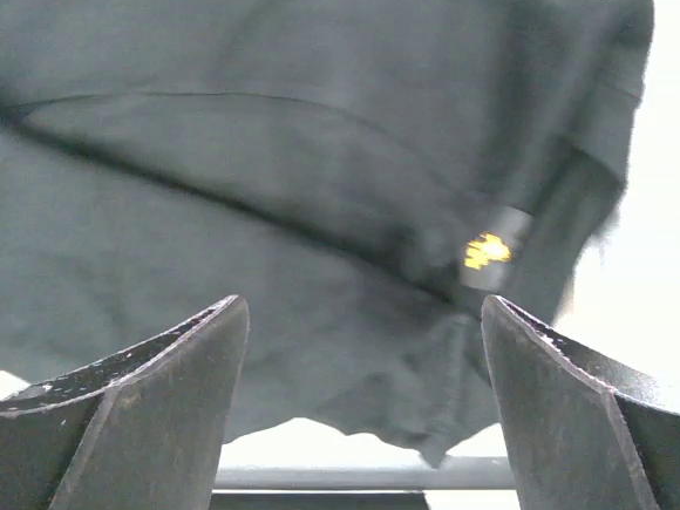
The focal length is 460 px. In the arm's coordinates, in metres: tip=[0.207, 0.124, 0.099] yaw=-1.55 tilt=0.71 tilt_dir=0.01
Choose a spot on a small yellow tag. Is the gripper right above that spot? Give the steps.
Small yellow tag: pixel (487, 249)
Where the gripper would land: (362, 254)
Offset right in the image ≈ 0.065 m
Offset up in the image ≈ 0.003 m
Image right, in the arm's axes = (cos(yaw), sin(yaw)) = (cos(-1.55), sin(-1.55)) = (0.021, -1.000)
Image up, in the arm's axes = (-sin(yaw), cos(yaw)) = (1.000, 0.021)
Move = offset right · image right + offset up · image up = 0.065 · (0.021, -1.000) + 0.003 · (1.000, 0.021) = (0.004, -0.065) m
New position = tip + move = (0.207, 0.124) + (0.004, -0.065) = (0.211, 0.059) m
Length of the move = √(0.004² + (-0.065)²) = 0.065 m
Lined up (within 0.02 m)? 0.065 ≥ 0.02, so no
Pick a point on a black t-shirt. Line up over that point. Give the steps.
Black t-shirt: pixel (293, 169)
Where the gripper would land: (362, 254)
Offset right in the image ≈ -0.034 m
Offset up in the image ≈ 0.043 m
Image right, in the arm's axes = (cos(yaw), sin(yaw)) = (cos(-1.55), sin(-1.55)) = (0.021, -1.000)
Image up, in the arm's axes = (-sin(yaw), cos(yaw)) = (1.000, 0.021)
Move = offset right · image right + offset up · image up = -0.034 · (0.021, -1.000) + 0.043 · (1.000, 0.021) = (0.042, 0.035) m
New position = tip + move = (0.207, 0.124) + (0.042, 0.035) = (0.249, 0.159) m
Length of the move = √(0.042² + 0.035²) = 0.055 m
Lined up already (within 0.02 m)? 0.055 ≥ 0.02, so no
